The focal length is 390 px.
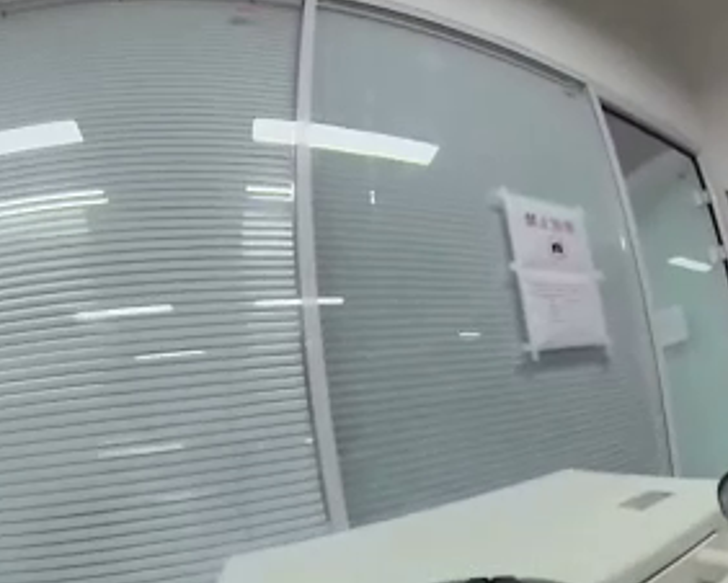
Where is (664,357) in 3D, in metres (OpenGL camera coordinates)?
(1.008, -0.181, -1.046)

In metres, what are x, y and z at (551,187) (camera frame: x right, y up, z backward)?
(0.559, 0.350, -1.130)

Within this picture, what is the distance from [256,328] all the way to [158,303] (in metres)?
0.190

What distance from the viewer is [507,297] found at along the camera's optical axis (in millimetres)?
941

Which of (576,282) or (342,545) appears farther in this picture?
(576,282)

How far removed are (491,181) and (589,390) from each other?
653mm

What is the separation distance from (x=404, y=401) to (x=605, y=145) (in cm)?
127.9

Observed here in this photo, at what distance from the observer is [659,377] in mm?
1003

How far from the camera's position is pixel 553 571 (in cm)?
16.0

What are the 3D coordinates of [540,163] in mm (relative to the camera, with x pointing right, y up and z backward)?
(531, 427, -1152)

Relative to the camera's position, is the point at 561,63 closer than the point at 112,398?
No

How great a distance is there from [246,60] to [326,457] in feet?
3.171

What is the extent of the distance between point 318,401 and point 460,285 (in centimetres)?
43.1

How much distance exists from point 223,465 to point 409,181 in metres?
0.750

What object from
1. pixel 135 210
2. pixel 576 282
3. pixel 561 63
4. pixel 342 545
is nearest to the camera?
pixel 342 545

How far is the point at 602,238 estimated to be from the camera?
1129 millimetres

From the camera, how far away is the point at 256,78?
97.2cm

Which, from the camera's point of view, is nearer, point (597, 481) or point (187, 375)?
point (597, 481)

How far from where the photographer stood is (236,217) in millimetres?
832

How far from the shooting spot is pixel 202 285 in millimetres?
768

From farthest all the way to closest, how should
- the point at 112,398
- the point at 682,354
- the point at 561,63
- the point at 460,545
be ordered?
the point at 561,63 > the point at 682,354 > the point at 112,398 > the point at 460,545

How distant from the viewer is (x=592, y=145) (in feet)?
4.241

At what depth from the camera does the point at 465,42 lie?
1253 mm
